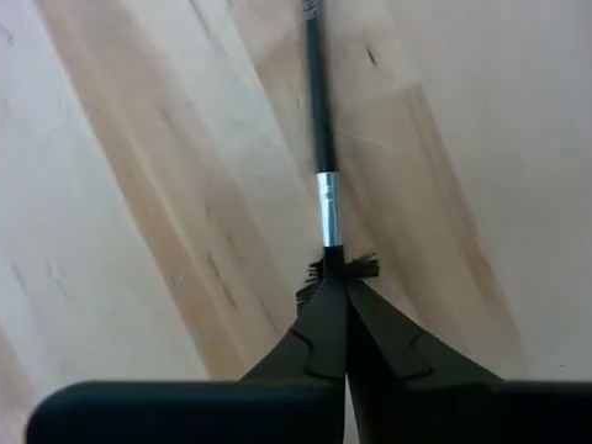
depth of the silver ferrule at <328, 222> ... 4.5 inches.
viewer distance to the thin black-handled brush at <316, 112> ... 4.5 inches.
the handle at <315, 74> z-depth ... 4.5 inches.
the spot at <397, 218> distance to camera ... 4.7 inches.
the silver ferrule at <328, 222> / the handle at <315, 74> distance ... 1.7 inches.
depth at the spot at <311, 265> ... 4.6 inches.
real distance the thin black-handled brush at <316, 112> to the spot at <54, 302> ... 3.5 inches.
